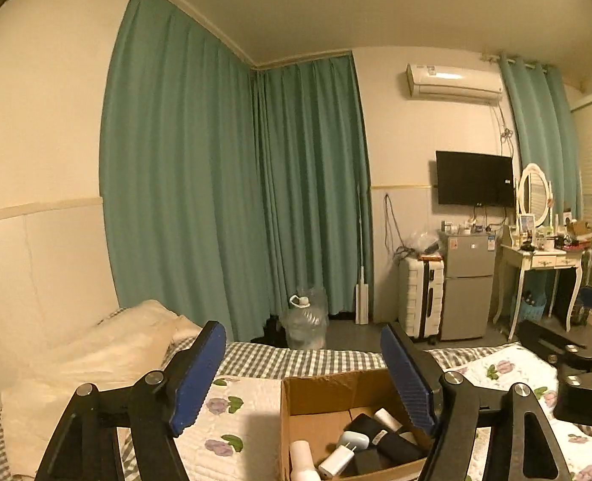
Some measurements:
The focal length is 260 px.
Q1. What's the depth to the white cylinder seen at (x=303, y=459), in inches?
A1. 11.4

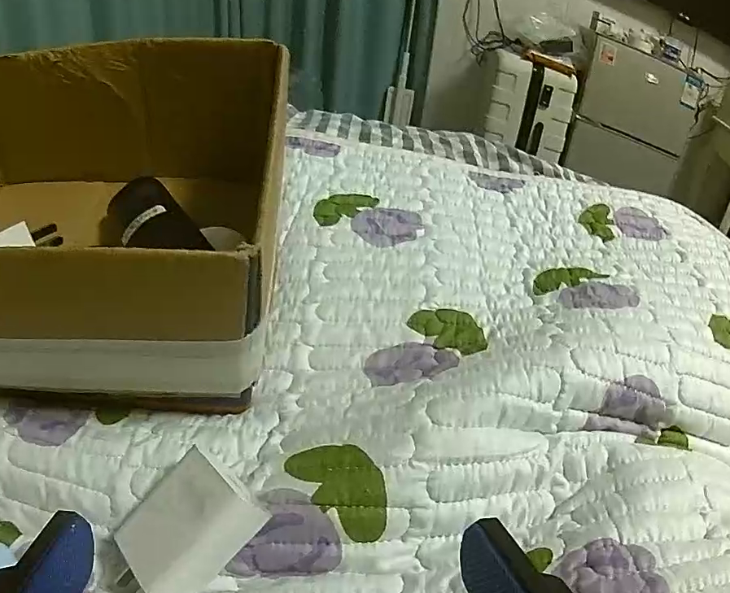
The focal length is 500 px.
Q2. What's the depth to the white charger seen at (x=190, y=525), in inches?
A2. 6.0

